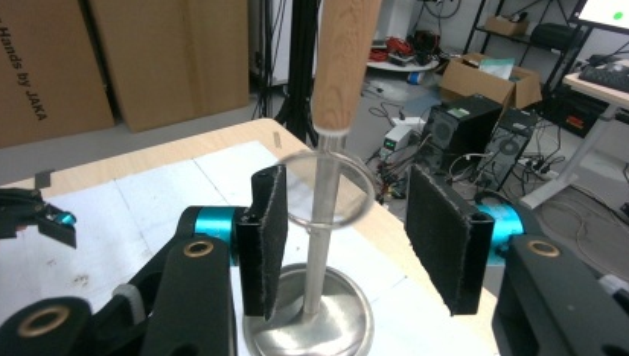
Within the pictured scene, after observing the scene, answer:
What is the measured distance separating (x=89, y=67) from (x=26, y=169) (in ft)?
1.868

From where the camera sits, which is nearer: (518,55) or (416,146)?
(416,146)

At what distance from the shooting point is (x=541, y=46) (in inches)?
93.16

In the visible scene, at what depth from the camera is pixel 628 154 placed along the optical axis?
4.879 ft

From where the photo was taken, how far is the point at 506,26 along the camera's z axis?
250.9 centimetres

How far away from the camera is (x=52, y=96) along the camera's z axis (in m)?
1.619

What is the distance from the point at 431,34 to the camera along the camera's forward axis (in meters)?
3.002

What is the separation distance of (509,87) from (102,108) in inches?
95.84

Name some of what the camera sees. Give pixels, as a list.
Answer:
- handle (344,61)

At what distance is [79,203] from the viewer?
0.488m

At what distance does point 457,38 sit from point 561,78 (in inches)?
38.46

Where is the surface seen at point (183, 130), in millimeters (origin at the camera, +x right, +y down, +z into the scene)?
(-767, -281, 1934)

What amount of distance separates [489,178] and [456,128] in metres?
0.339

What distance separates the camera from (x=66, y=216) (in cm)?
32.7

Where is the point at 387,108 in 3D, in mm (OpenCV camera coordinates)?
(522, -495, 2368)

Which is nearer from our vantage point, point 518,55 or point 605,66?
point 605,66

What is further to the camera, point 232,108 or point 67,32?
point 232,108

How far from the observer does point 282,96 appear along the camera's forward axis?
2.359 metres
